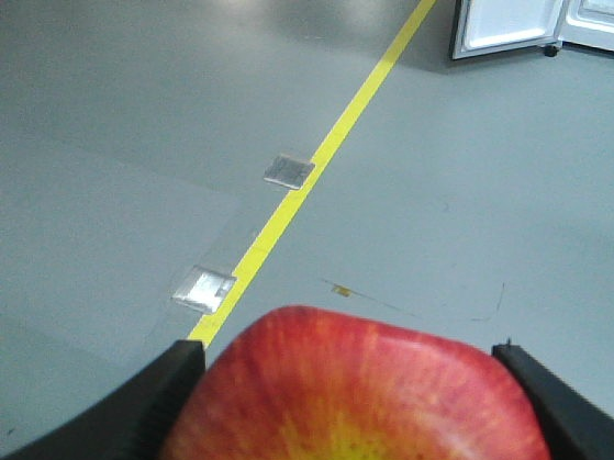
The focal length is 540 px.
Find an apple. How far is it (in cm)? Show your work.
Location: (331, 419)
Opposite edges: (179, 416), (534, 416)
Span in pixels = 534 - 179 = 355 px
True span ~ 6.3 cm
Distance from the camera = focal length * true span / span in pixels = 540 * 6.3 / 355 = 9.6 cm
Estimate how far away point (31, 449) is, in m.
0.082
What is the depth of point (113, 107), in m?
1.820
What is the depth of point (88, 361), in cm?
122.5
